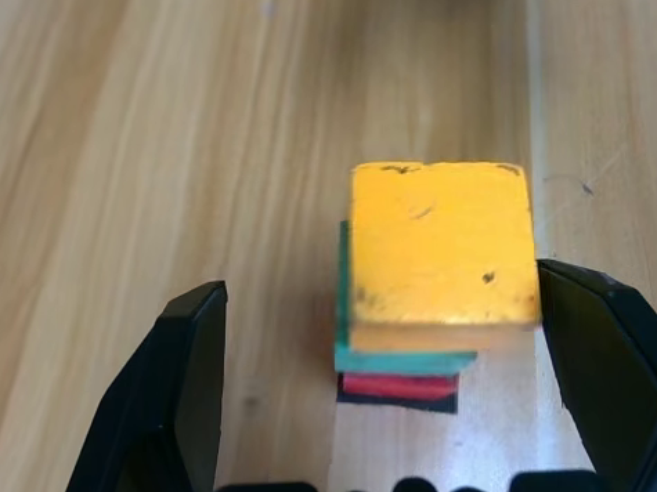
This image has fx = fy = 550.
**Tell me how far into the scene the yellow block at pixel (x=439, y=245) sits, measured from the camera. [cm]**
12.1 cm

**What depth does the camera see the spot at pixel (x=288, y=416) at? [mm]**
221 mm

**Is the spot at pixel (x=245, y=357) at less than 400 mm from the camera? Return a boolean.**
True

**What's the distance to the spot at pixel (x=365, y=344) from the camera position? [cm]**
12.5 cm

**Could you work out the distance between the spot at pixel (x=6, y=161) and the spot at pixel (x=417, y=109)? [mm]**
207 mm

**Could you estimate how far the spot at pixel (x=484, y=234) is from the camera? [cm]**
12.2 cm

